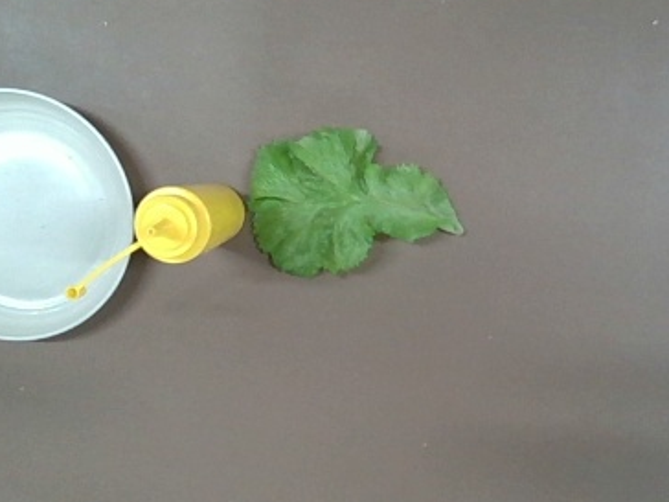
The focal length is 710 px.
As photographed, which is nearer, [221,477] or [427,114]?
[427,114]

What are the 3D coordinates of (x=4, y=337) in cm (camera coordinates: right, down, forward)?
(-26.4, 7.0, 57.8)

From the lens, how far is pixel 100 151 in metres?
0.566

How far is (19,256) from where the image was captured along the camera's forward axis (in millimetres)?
590

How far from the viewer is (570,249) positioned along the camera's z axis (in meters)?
0.567

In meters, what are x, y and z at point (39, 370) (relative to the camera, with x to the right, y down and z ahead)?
(-0.248, 0.101, 0.606)

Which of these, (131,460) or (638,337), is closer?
(638,337)

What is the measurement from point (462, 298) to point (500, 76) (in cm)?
18.0

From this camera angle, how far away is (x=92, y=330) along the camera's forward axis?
0.600 m

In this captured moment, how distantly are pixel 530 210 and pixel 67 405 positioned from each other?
419mm

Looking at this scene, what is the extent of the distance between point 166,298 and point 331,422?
171 millimetres

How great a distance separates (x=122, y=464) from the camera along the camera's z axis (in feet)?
2.001

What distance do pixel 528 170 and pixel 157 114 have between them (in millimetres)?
300

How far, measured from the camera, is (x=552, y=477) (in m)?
0.587

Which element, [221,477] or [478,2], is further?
[221,477]

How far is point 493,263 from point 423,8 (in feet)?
0.686

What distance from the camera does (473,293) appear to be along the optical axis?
0.576 meters

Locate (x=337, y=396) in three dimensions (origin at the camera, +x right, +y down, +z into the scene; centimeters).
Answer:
(0.3, 12.1, 59.2)

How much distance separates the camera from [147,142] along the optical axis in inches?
22.87

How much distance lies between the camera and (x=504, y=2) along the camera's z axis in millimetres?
552

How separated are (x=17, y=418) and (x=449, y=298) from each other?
1.246 ft
